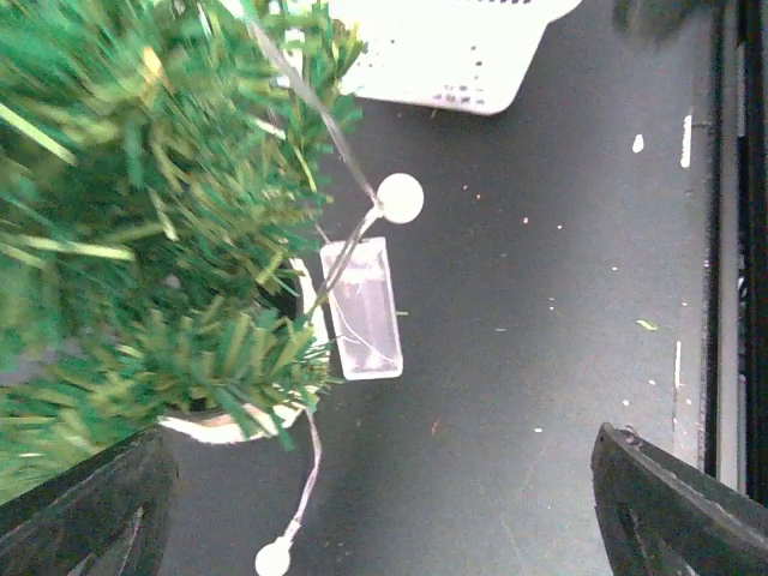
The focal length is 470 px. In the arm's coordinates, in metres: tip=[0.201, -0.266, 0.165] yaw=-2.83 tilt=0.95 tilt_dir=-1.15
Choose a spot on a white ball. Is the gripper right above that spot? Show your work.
White ball: at (273, 558)
Where the gripper would land: (438, 508)
Error right in the picture ≈ -0.084 m
Error up in the picture ≈ -0.023 m
Picture right, in the arm's axes = (cos(yaw), sin(yaw)) = (cos(-2.83), sin(-2.83)) = (-0.952, -0.307)
Picture up, in the arm's axes = (-sin(yaw), cos(yaw)) = (0.307, -0.952)
Move = error right * picture right + error up * picture up = -0.084 * (-0.952, -0.307) + (-0.023) * (0.307, -0.952) = (0.073, 0.048) m
New position = tip + move = (0.201, -0.266) + (0.073, 0.048) = (0.274, -0.218) m
Length of the move = sqrt(0.073^2 + 0.048^2) = 0.087 m
Lined up (within 0.02 m)? 0.087 >= 0.02, so no
